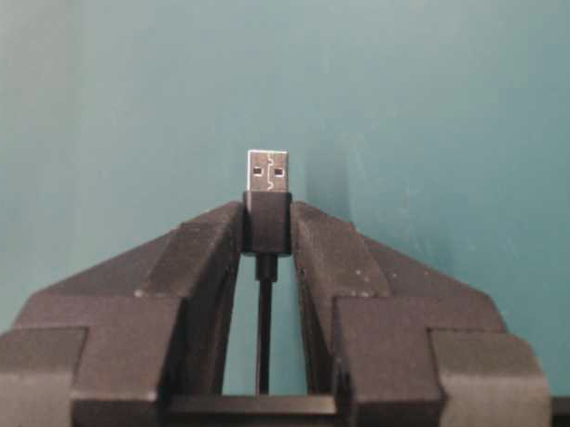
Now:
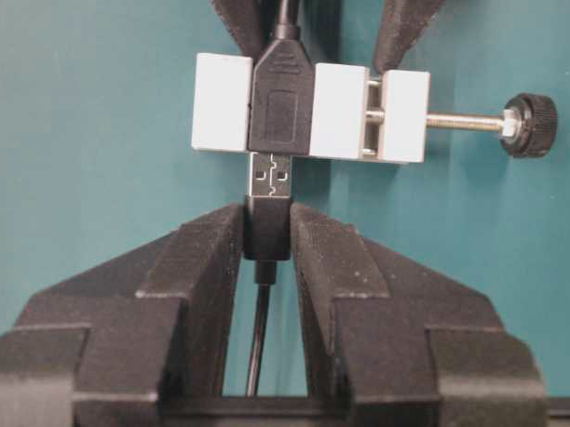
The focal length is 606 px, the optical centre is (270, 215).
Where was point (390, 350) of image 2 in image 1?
on the gripper
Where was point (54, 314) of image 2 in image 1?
on the gripper
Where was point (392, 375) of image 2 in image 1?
on the gripper
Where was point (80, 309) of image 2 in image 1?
on the gripper
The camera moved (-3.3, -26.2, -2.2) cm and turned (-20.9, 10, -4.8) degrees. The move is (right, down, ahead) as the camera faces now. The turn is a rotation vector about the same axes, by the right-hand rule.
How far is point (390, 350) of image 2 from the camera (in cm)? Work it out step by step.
In image 1: it moves with the camera, so can't triangulate
Depth by eye ≈ 7.7 cm
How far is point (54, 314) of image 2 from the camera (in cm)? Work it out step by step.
In image 1: it moves with the camera, so can't triangulate
Depth by eye ≈ 8.2 cm
